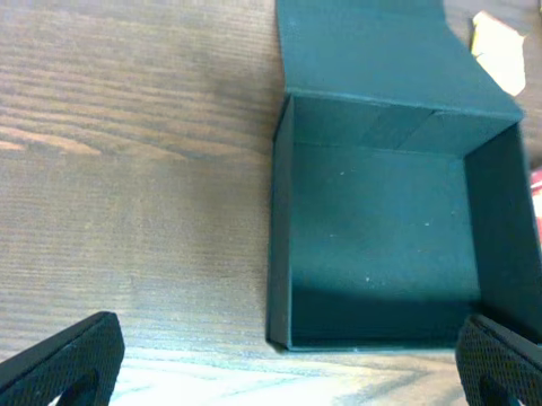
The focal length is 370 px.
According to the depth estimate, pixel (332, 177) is 34 centimeters from the camera.
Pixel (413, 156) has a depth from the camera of 36 centimeters.
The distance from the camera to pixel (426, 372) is 30 centimeters.
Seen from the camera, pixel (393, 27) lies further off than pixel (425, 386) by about 8 centimeters.
